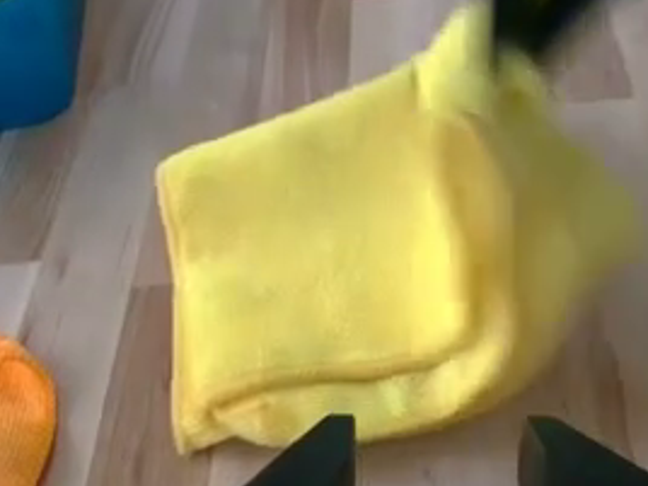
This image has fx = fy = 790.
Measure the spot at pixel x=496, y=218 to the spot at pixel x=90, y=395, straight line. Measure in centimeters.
Around 16.2cm

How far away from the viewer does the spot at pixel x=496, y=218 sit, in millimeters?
Around 242mm

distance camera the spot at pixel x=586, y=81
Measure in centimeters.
Around 36.3cm

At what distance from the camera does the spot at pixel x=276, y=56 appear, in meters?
Around 0.413m

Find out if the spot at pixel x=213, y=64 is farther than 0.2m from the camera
Yes

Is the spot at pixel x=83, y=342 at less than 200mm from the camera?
No

